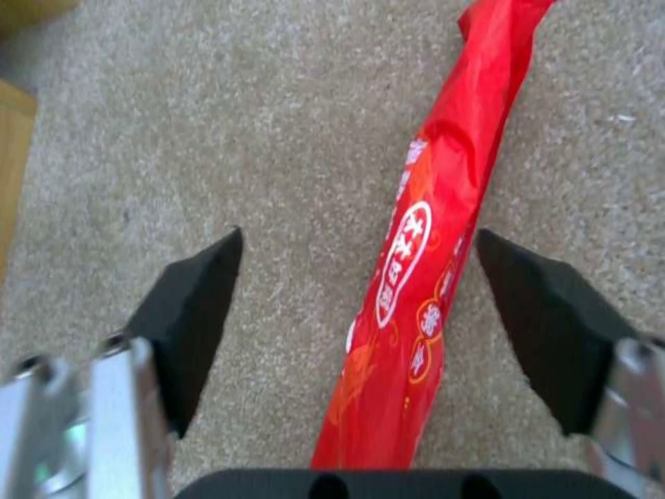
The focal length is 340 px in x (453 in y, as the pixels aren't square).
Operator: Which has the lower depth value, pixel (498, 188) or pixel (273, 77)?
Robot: pixel (498, 188)
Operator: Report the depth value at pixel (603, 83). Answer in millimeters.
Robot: 170
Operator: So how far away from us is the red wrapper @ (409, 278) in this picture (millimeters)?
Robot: 150
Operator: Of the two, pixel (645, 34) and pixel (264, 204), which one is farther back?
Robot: pixel (264, 204)
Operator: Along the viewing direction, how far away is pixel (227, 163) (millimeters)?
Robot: 255
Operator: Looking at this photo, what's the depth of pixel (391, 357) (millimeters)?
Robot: 146
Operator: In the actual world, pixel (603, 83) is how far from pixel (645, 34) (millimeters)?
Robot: 24
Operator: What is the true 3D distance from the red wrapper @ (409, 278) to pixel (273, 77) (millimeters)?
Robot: 173
